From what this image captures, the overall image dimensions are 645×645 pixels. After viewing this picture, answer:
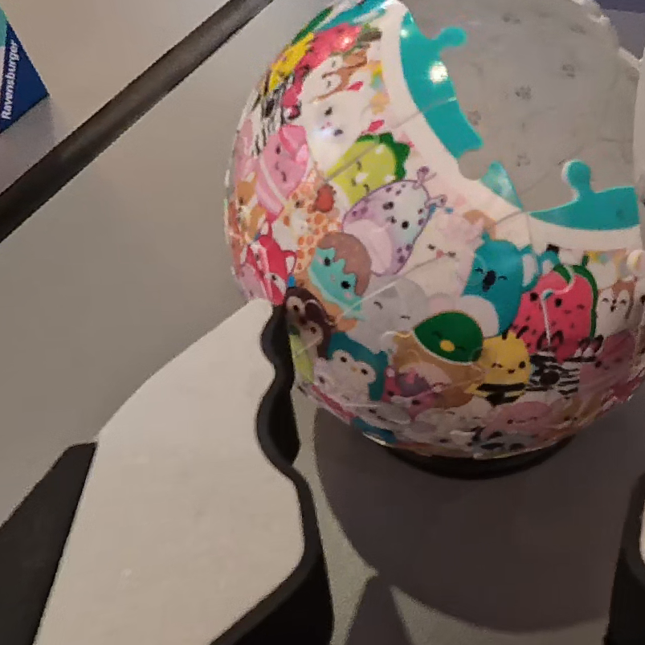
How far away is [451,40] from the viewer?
132 millimetres

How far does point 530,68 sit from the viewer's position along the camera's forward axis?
13.1cm

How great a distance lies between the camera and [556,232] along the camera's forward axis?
11.4 centimetres

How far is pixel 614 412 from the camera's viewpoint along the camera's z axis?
208mm

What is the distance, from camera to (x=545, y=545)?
18.6cm
